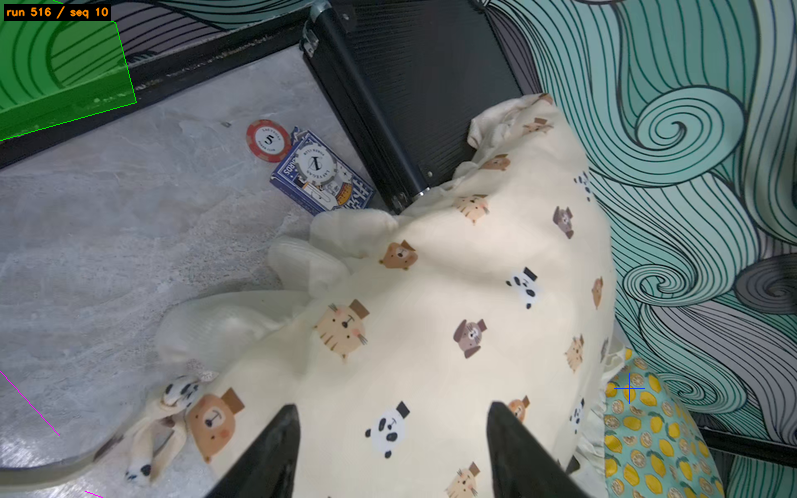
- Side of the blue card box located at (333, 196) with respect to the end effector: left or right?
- Left
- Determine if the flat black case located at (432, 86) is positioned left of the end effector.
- No
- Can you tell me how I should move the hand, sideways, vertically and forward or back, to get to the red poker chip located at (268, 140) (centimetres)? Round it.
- Left 12 cm / up 6 cm / forward 22 cm
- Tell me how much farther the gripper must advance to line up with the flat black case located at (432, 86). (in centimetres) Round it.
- Approximately 30 cm
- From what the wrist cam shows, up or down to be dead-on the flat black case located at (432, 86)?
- Up
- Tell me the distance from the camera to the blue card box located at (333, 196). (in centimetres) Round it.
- Approximately 27 cm
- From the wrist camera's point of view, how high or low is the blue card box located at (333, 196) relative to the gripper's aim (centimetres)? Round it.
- Up 1 cm
